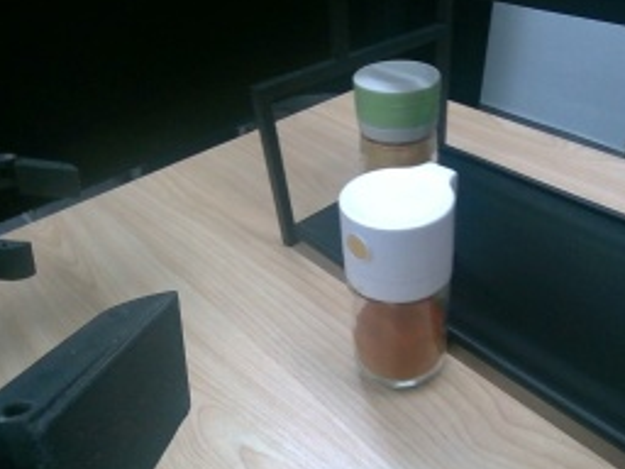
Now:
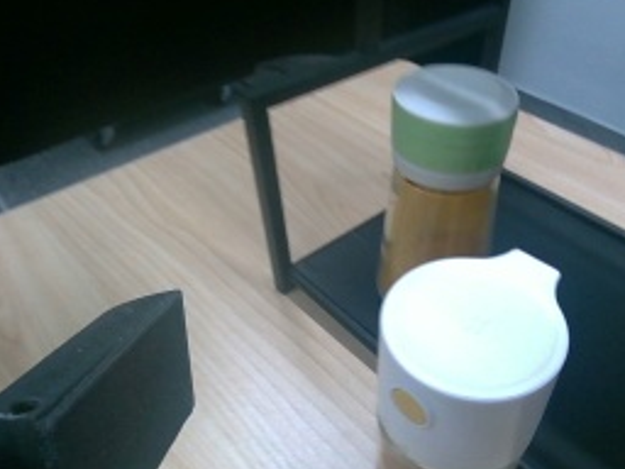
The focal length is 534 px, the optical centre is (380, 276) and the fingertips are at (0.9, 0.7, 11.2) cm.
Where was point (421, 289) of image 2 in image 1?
[366, 183]
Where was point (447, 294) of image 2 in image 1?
[383, 185]
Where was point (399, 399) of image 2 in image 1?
[351, 243]
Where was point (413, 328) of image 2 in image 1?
[359, 200]
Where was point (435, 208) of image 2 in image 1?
[391, 157]
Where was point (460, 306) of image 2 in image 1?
[390, 190]
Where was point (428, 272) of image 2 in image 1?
[370, 176]
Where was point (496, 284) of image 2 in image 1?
[415, 179]
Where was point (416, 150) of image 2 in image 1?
[372, 115]
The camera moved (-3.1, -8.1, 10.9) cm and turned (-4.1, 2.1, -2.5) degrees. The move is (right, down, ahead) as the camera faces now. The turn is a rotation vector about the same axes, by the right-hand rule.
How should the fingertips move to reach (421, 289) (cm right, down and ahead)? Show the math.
Same point in image 1: (366, 183)
Lens distortion: small
Corrected for the turn = (366, 183) rotated by (4.1, -2.1, 2.5) degrees = (351, 142)
Shift in y = 142 - 289 = -147 px
Pixels from centre = 142 - 276 = -134 px
Depth = (focal length * move down - pixels from centre * move ahead) / shift = (534 * (-8.1) - (-134) * 10.9) / (-147) = (-4325.4 - (-1460.6)) / (-147) = -2864.8 / (-147) = 19.5 cm
Right of the camera = (x - centre x) * depth / focal length = (421 - 380) * 19.5 / 534 = 1.5 cm
Down from the camera = (y - centre y) * depth / focal length = (289 - 276) * 19.5 / 534 = 0.5 cm
Offset = (right, down, depth) - fingertips = (1.5, 0.5, 19.5) - (0.9, 0.7, 11.2) = (0.6, -0.2, 8.3) cm
Is that point where the fingertips would close? no
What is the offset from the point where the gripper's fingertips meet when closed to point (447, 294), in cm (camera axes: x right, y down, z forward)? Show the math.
Same point in image 1: (383, 185)
Lens distortion: small
Corrected for the turn = (383, 185) rotated by (4.1, -2.1, 2.5) degrees = (368, 145)
Shift in y = 145 - 294 = -149 px
Pixels from centre = 145 - 276 = -131 px
Depth = (focal length * move down - pixels from centre * move ahead) / shift = (534 * (-8.1) - (-131) * 10.9) / (-149) = (-4325.4 - (-1427.9)) / (-149) = -2897.5 / (-149) = 19.4 cm
Right of the camera = (x - centre x) * depth / focal length = (447 - 380) * 19.4 / 534 = 2.4 cm
Down from the camera = (y - centre y) * depth / focal length = (294 - 276) * 19.4 / 534 = 0.7 cm
Offset = (right, down, depth) - fingertips = (2.4, 0.7, 19.4) - (0.9, 0.7, 11.2) = (1.5, 0.0, 8.2) cm
Is that point where the fingertips would close? no
